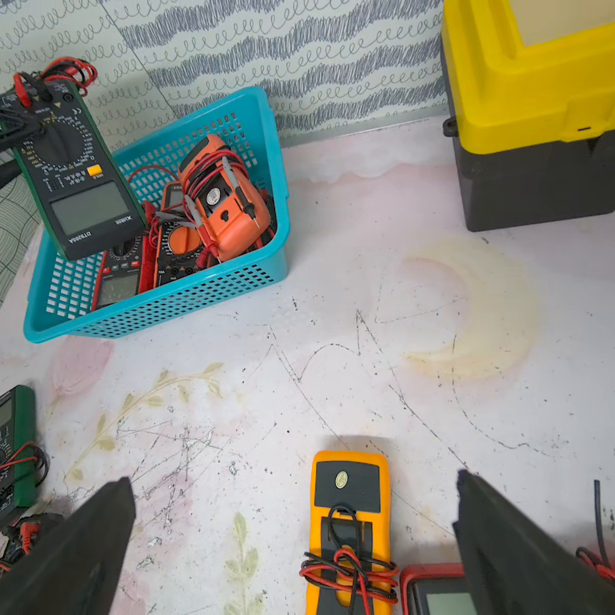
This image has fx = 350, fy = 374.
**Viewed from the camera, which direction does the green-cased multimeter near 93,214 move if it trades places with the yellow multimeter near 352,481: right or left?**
right

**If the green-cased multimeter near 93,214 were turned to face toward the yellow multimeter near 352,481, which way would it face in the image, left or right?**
right

